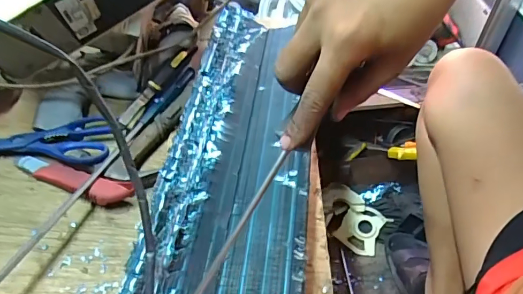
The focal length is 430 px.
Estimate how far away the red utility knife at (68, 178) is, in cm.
48.1
